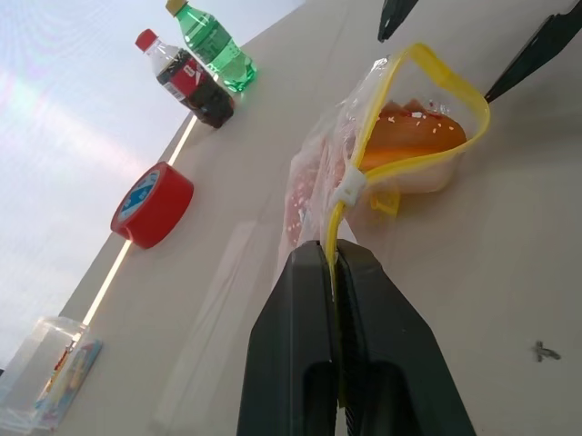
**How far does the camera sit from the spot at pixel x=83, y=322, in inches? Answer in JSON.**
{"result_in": 17.1}

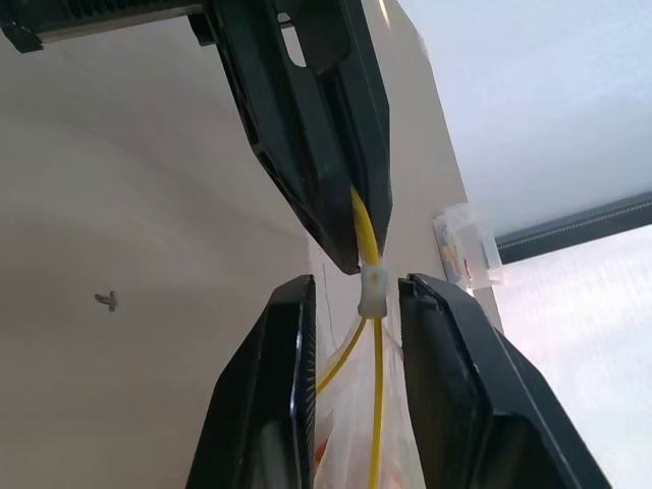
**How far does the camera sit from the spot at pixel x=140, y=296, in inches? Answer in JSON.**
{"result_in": 5.2}

